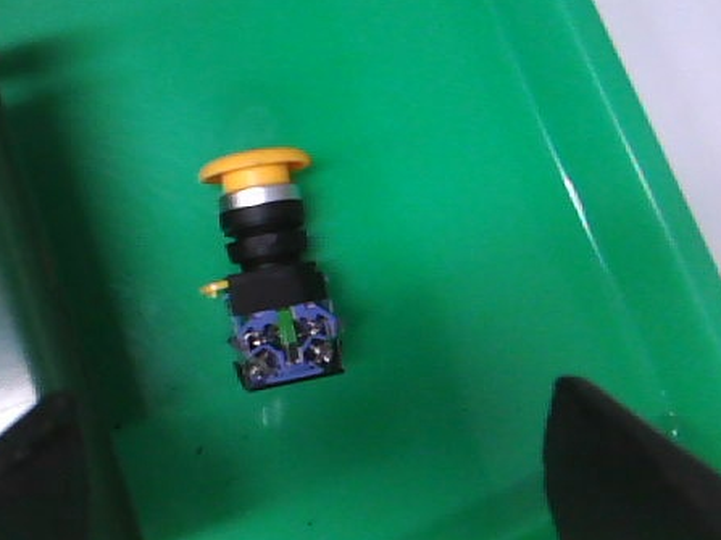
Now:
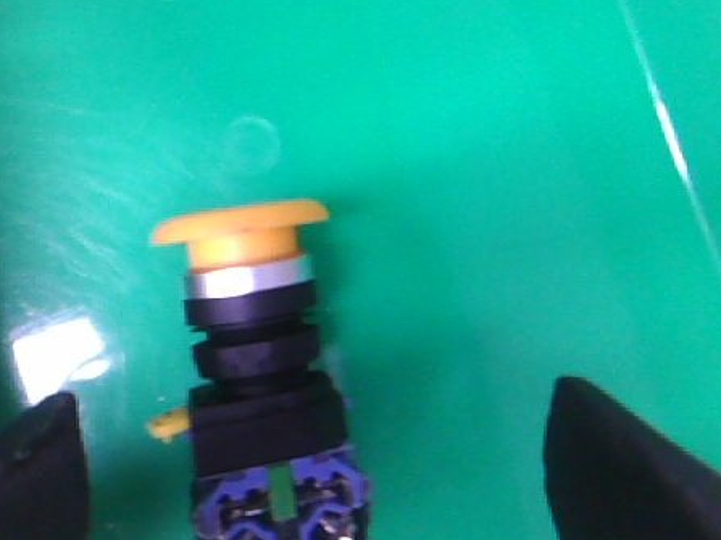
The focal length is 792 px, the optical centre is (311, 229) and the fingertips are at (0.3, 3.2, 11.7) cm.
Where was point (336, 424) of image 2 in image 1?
[318, 288]
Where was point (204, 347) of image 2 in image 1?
[233, 244]
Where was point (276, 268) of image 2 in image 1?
[278, 189]
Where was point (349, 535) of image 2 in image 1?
[328, 355]
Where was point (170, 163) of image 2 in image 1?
[207, 137]
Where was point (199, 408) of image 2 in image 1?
[232, 277]
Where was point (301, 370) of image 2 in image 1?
[296, 256]
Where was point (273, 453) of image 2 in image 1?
[279, 301]
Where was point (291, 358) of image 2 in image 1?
[289, 245]
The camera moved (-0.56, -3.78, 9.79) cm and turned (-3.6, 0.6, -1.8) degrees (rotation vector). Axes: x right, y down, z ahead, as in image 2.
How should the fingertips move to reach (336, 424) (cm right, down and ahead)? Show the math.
In image 1: (318, 288)
Lens distortion: small
Corrected for the turn = (318, 288) rotated by (3.6, -0.6, 1.8) degrees = (309, 238)
Shift in y = 238 − 424 = -186 px
Pixels from centre = 238 − 229 = 9 px
Depth = (focal length × move down − pixels from centre × move ahead) ÷ shift = (792 × (-3.78) − 9 × 9.79) ÷ (-186) = (-2993.76 − 88.11) ÷ (-186) = -3081.87 ÷ (-186) = 16.6 cm
Right of the camera = (x − centre x) × depth ÷ focal length = (336 − 311) × 16.6 ÷ 792 = 0.5 cm
Down from the camera = (y − centre y) × depth ÷ focal length = (424 − 229) × 16.6 ÷ 792 = 4.1 cm
From the fingertips = (right, down, depth) − fingertips = (0.5, 4.1, 16.6) − (0.3, 3.2, 11.7) = (0.2, 0.9, 4.9) cm
Between the fingers? no
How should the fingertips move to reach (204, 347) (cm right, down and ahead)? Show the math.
In image 1: (233, 244)
Lens distortion: small
Corrected for the turn = (233, 244) rotated by (3.6, -0.6, 1.8) degrees = (225, 192)
Shift in y = 192 − 347 = -155 px
Pixels from centre = 192 − 229 = -37 px
Depth = (focal length × move down − pixels from centre × move ahead) ÷ shift = (792 × (-3.78) − (-37) × 9.79) ÷ (-155) = (-2993.76 − (-362.23)) ÷ (-155) = -2631.53 ÷ (-155) = 17.0 cm
Right of the camera = (x − centre x) × depth ÷ focal length = (204 − 311) × 17.0 ÷ 792 = -2.3 cm
Down from the camera = (y − centre y) × depth ÷ focal length = (347 − 229) × 17.0 ÷ 792 = 2.5 cm
From the fingertips = (right, down, depth) − fingertips = (-2.3, 2.5, 17.0) − (0.3, 3.2, 11.7) = (-2.6, -0.7, 5.3) cm
Between the fingers? no
